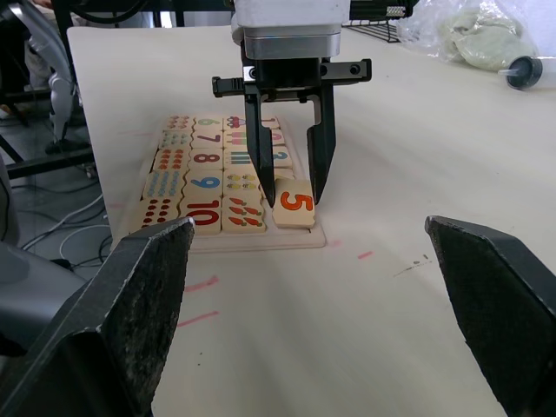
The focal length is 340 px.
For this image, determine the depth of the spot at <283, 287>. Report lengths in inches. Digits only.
7
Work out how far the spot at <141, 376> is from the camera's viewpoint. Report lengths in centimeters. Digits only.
7
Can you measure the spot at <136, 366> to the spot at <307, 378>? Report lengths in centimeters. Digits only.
10
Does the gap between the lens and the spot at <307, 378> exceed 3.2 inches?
yes
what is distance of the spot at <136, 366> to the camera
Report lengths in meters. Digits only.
0.06
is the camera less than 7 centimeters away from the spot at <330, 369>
no
